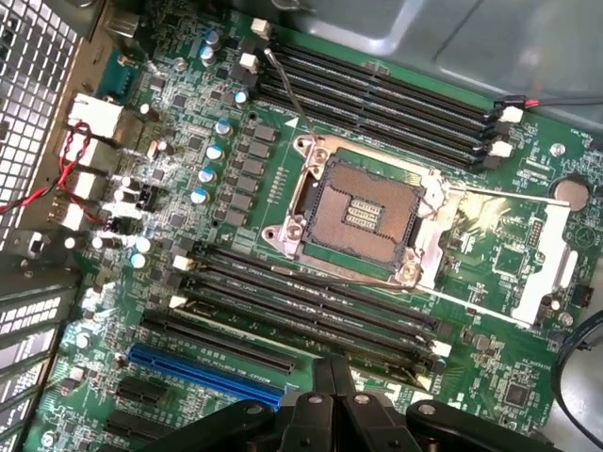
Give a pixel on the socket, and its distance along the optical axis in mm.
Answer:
(362, 213), 218 mm

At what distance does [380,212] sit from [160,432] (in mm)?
178

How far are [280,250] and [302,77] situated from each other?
10.2 centimetres

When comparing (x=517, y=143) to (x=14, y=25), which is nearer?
(x=14, y=25)

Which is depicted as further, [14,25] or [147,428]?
[147,428]

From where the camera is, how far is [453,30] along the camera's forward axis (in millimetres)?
178

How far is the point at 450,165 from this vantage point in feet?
0.712

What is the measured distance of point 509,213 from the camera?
8.65 inches

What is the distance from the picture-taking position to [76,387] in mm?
213

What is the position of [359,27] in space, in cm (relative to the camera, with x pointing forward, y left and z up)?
(20.7, -3.3, 11.4)

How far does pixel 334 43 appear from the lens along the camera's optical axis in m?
0.220

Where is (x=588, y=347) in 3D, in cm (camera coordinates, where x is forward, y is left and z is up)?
(20.0, -15.7, -6.4)

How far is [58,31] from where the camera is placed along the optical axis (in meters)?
0.165

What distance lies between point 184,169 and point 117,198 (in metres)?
0.040

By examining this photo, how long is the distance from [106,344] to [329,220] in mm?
148

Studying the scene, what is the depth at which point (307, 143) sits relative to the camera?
0.220 metres

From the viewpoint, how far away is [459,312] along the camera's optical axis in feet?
0.715

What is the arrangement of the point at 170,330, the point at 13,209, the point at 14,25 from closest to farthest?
the point at 14,25, the point at 13,209, the point at 170,330
